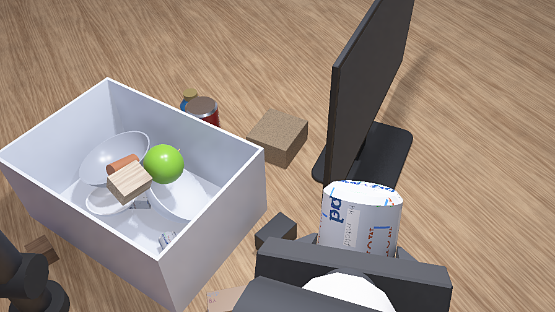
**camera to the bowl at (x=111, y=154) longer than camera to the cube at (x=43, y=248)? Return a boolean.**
true

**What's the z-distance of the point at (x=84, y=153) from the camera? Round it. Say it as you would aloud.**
ninety-seven centimetres

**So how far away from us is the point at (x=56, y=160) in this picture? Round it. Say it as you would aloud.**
ninety-two centimetres

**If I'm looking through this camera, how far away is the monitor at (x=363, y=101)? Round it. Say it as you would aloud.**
seventy-nine centimetres

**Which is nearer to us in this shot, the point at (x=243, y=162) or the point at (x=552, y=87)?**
the point at (x=243, y=162)

